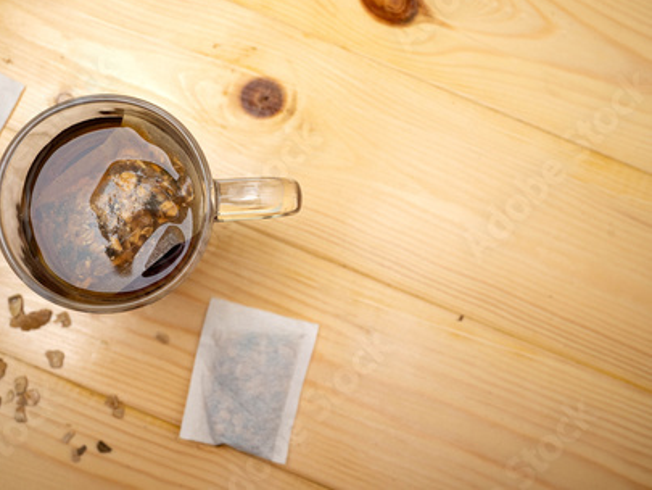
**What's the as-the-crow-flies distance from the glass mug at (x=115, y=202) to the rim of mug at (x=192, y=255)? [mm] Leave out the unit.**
39

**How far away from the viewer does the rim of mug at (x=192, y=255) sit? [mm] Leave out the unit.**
259

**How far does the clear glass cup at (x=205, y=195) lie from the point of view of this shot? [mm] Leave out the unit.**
257

